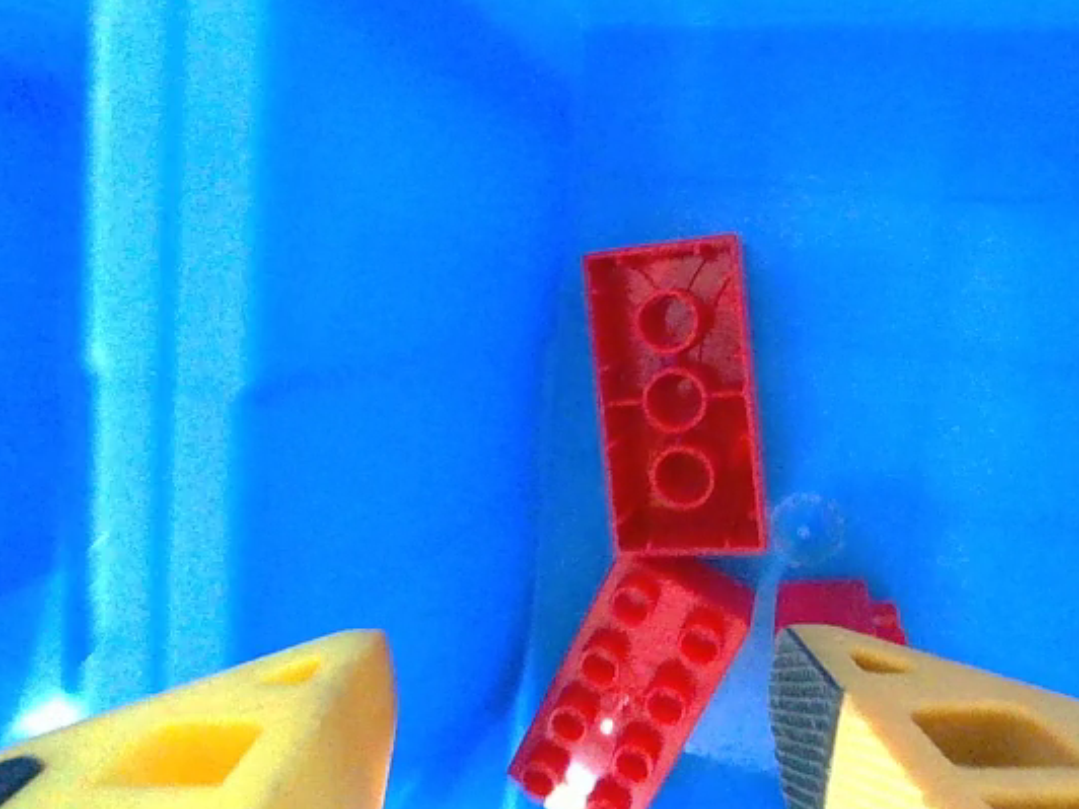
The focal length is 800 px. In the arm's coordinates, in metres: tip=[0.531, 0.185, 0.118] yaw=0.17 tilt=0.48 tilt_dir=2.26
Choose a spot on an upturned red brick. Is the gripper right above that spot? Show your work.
Upturned red brick: at (678, 394)
Going straight down, the gripper lands at: (674, 523)
Gap right in the image: about 0.001 m
Gap up in the image: about 0.026 m
Image right, in the arm's axes = (cos(yaw), sin(yaw)) = (cos(0.17), sin(0.17)) = (0.986, 0.169)
Image up, in the arm's axes = (-sin(yaw), cos(yaw)) = (-0.169, 0.986)
Move = gap right * image right + gap up * image up = 0.001 * (0.986, 0.169) + 0.026 * (-0.169, 0.986) = (-0.003, 0.026) m
Target = tip + move = (0.531, 0.185) + (-0.003, 0.026) = (0.528, 0.211) m
Distance to move = sqrt((-0.003)^2 + 0.026^2) = 0.026 m
Lined up (within 0.02 m)? 0.026 >= 0.02, so no
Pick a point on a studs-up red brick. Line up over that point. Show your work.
Studs-up red brick: at (631, 698)
Going straight down, the gripper lands at: (674, 523)
Gap right in the image: about -0.010 m
Gap up in the image: about -0.041 m
Image right, in the arm's axes = (cos(yaw), sin(yaw)) = (cos(0.17), sin(0.17)) = (0.986, 0.169)
Image up, in the arm's axes = (-sin(yaw), cos(yaw)) = (-0.169, 0.986)
Move = gap right * image right + gap up * image up = -0.010 * (0.986, 0.169) + (-0.041) * (-0.169, 0.986) = (-0.003, -0.042) m
Target = tip + move = (0.531, 0.185) + (-0.003, -0.042) = (0.528, 0.143) m
Distance to move = sqrt((-0.003)^2 + (-0.042)^2) = 0.042 m
Lined up before moving (within 0.02 m)? 0.042 >= 0.02, so no
